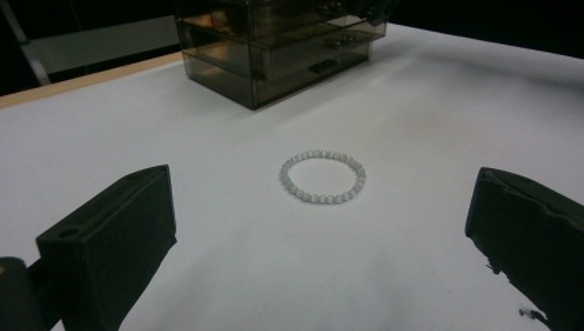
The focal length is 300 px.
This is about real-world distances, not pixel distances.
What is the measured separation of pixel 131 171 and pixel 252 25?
0.17m

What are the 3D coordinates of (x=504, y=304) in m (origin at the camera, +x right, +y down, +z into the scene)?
(0.113, 0.073, 0.157)

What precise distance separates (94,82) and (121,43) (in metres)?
1.47

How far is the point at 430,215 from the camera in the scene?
20.7 cm

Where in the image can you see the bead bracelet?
[324,178]

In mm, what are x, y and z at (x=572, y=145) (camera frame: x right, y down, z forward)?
(262, -19, 278)

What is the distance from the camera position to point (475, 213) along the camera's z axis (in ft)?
0.28

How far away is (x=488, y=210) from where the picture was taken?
0.08 meters

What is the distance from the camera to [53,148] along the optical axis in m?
0.27

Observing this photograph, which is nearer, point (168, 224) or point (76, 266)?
point (76, 266)

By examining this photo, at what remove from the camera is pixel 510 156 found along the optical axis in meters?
0.26

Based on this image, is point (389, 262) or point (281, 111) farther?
point (281, 111)

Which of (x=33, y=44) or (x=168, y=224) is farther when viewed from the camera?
(x=33, y=44)

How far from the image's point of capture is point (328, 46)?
0.37 metres

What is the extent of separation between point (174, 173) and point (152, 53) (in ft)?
5.76

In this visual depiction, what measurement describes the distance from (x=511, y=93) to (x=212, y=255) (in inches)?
15.58

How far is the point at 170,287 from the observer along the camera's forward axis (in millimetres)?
163

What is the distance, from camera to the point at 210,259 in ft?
0.58
